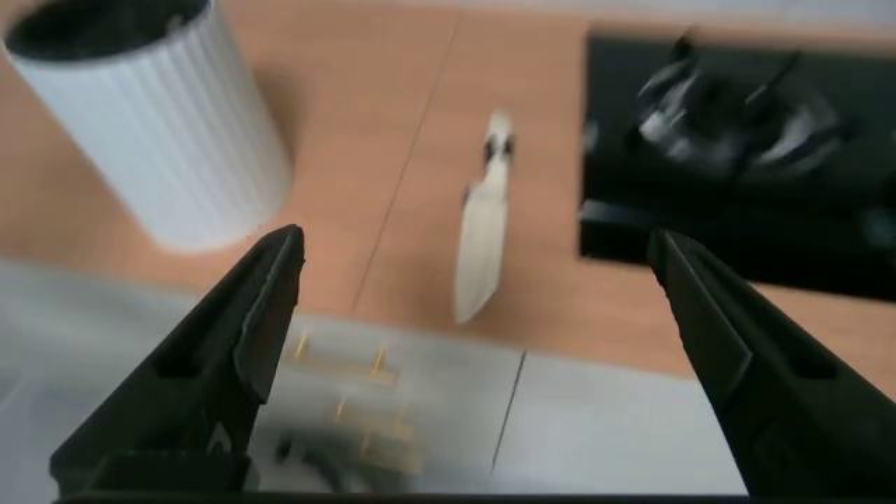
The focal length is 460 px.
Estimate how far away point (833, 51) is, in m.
0.611
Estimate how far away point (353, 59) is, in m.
0.626
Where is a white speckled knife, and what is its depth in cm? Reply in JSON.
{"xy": [480, 254], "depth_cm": 41.4}
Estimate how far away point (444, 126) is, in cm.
54.0
